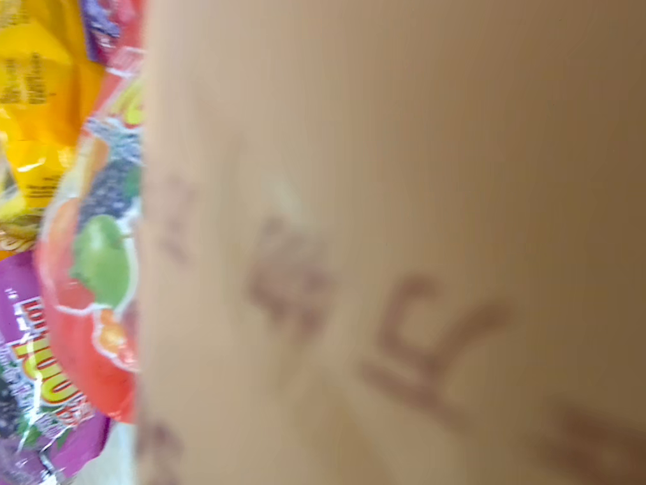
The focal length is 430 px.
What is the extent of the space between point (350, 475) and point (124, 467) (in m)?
0.27

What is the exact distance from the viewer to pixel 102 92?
182 millimetres

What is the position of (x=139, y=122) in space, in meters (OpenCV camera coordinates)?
(-0.067, -0.040, 0.153)

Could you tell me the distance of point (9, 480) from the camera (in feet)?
0.83

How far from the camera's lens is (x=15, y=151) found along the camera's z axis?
0.21 metres

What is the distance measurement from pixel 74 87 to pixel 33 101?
21 millimetres

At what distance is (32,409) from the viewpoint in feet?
0.77

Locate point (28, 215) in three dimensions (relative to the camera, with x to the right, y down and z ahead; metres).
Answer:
(-0.165, -0.014, 0.230)

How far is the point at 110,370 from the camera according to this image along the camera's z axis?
0.540 feet

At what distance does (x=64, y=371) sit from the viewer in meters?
0.19

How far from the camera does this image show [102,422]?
0.762 ft

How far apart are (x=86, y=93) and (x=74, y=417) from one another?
170 millimetres

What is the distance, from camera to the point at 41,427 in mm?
236

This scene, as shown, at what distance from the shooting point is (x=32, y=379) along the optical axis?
0.754 feet

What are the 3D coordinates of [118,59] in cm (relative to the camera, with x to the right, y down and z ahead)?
(-8.7, -7.2, 18.0)
